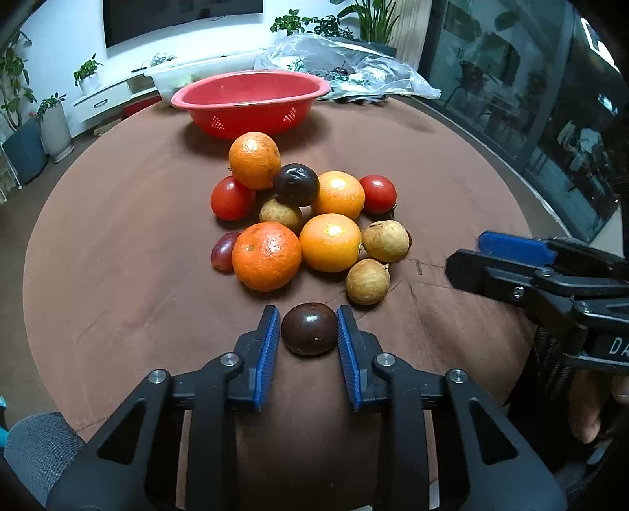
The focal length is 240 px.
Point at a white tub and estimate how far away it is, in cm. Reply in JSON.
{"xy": [189, 75], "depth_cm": 27.4}
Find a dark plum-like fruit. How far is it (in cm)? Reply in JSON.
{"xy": [296, 185], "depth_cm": 13.7}
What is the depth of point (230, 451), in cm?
4.4
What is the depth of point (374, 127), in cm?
30.5
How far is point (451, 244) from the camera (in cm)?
17.5
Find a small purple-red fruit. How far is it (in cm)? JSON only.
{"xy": [223, 250], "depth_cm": 14.0}
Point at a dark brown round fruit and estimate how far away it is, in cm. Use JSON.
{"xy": [309, 328], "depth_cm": 10.7}
